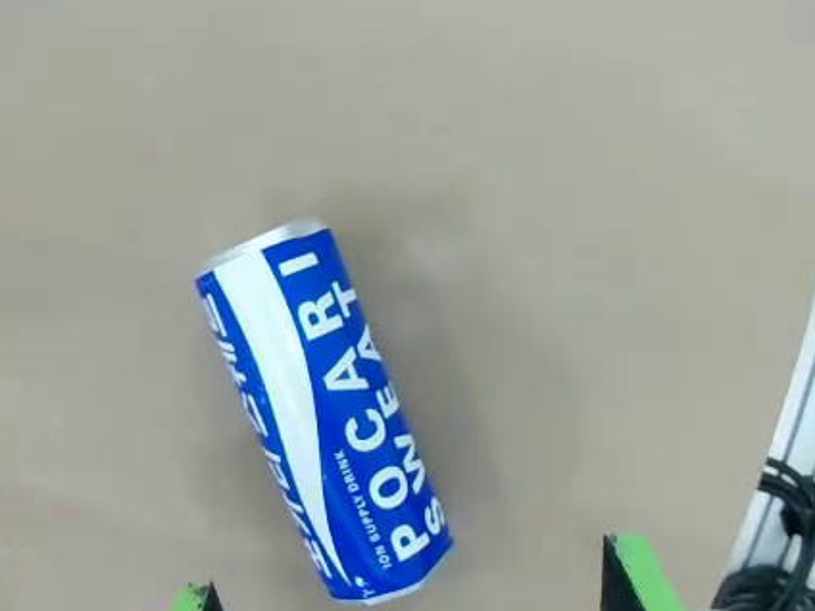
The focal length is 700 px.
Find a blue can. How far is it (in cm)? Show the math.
Location: (283, 308)
Opposite edges: (255, 239), (398, 594)
Apparent span = sqrt((398 - 255)^2 + (594 - 239)^2) = 383 px
Actual span: about 13.3 cm
Distance = focal length * actual span / apparent span = 700 * 13.3 / 383 = 24.3 cm
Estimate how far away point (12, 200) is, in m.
0.264
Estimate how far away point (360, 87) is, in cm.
26.4
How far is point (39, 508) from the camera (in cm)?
28.3
